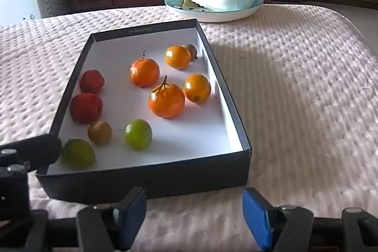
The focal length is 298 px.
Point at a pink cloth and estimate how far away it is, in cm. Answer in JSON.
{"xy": [330, 100], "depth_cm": 33.8}
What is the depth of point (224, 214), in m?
0.213
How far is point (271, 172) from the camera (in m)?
0.254
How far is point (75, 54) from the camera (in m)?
0.481
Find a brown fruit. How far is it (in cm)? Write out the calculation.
Location: (100, 133)
Edge pixels: (100, 120), (100, 145)
Span in pixels = 145 - 120 = 25 px
True span ≈ 2.5 cm
Distance from the camera = focal length * true span / span in pixels = 298 * 2.5 / 25 = 29.8 cm
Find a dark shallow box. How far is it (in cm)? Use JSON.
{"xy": [222, 100], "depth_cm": 30.7}
